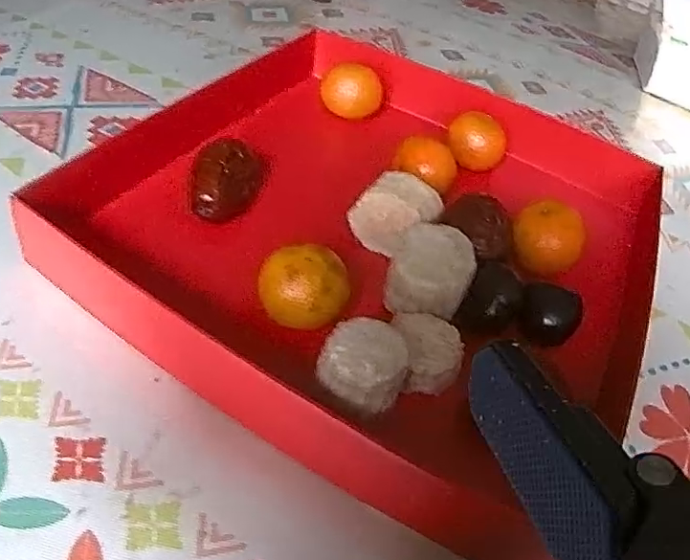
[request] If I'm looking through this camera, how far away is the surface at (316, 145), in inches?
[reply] 12.4 inches
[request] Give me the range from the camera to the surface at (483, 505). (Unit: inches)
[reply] 5.9 inches
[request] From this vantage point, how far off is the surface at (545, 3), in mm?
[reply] 599 millimeters
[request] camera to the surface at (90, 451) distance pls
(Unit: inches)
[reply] 6.9 inches
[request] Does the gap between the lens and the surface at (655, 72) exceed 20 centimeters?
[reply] yes
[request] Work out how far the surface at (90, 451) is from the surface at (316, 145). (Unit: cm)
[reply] 20.3 centimeters
